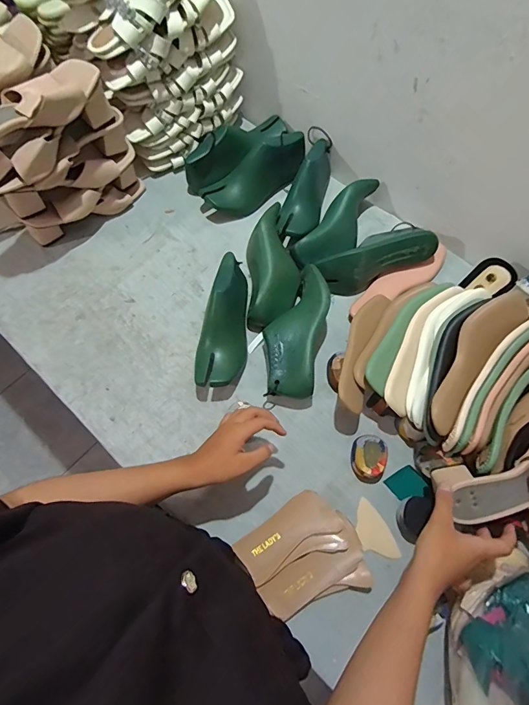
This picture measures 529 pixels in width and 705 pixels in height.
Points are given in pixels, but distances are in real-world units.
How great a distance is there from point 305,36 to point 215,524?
78.2 cm

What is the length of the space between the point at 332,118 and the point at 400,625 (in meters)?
0.789

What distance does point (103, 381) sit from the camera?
634mm

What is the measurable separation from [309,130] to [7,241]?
24.66 inches

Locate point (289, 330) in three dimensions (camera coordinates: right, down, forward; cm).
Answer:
(4.0, -3.6, 61.4)

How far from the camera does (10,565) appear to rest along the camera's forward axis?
22.2 centimetres

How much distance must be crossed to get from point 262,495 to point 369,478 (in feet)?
0.538

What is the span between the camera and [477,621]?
444 millimetres

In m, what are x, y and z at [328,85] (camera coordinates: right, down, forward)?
(0.112, -0.470, 0.671)

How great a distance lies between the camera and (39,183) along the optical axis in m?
0.589

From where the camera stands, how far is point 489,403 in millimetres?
519

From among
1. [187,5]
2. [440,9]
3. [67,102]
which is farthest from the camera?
[187,5]

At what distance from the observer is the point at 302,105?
0.730m

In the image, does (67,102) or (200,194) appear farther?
(200,194)

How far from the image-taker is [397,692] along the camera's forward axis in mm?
358

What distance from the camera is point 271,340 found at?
0.614 meters

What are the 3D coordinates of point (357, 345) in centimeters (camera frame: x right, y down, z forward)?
(15.0, -1.2, 61.0)

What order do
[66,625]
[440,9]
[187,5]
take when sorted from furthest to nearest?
1. [187,5]
2. [440,9]
3. [66,625]

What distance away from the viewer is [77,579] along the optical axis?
23.2cm

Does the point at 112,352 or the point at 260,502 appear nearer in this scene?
the point at 260,502

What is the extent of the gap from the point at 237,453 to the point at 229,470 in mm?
22

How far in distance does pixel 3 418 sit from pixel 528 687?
1517 millimetres

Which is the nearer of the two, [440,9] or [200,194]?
[440,9]
